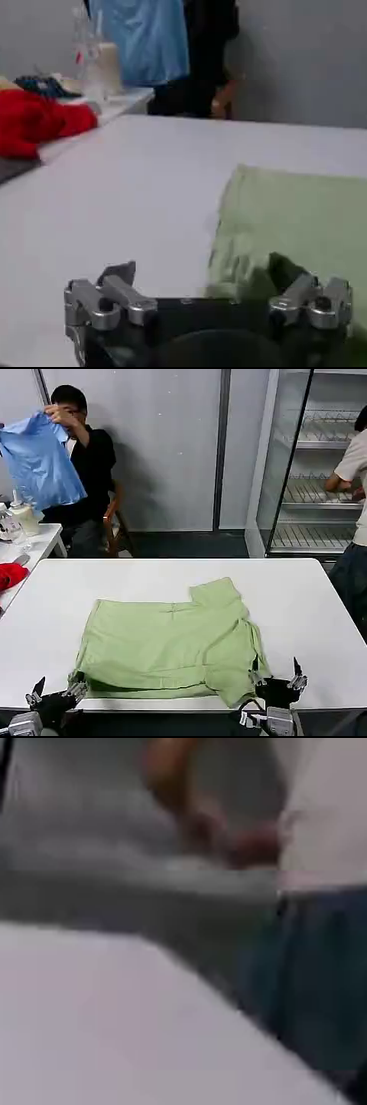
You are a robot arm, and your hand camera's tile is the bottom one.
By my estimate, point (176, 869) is 156.7 cm from the camera.
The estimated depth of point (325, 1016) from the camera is 96.8 cm.
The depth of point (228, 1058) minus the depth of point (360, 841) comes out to -34.5 cm.
